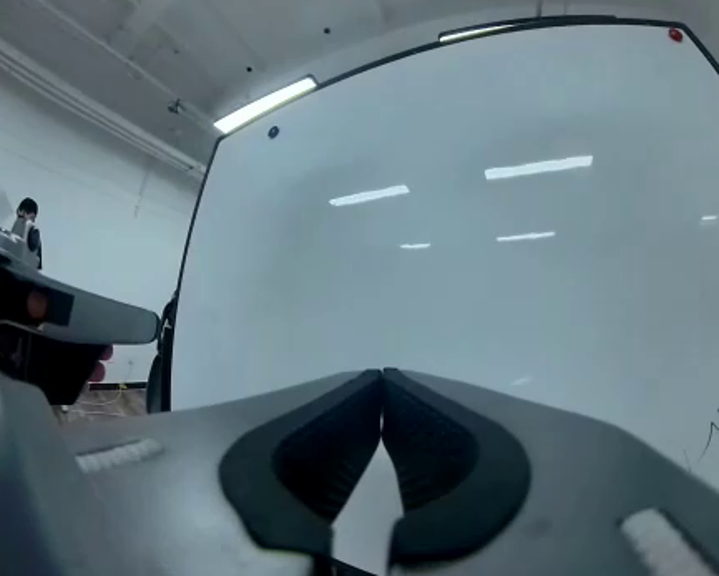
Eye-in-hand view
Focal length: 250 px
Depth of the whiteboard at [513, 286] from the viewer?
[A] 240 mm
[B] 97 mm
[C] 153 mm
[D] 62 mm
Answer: A
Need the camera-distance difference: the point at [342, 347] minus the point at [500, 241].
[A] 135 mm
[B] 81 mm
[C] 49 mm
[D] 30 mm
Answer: B
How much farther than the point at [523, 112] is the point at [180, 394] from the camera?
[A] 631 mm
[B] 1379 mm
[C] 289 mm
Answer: C
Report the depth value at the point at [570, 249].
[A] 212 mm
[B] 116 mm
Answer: A
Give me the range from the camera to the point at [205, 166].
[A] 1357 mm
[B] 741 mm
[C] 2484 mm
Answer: C
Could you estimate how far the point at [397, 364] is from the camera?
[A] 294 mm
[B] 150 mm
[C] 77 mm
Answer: A
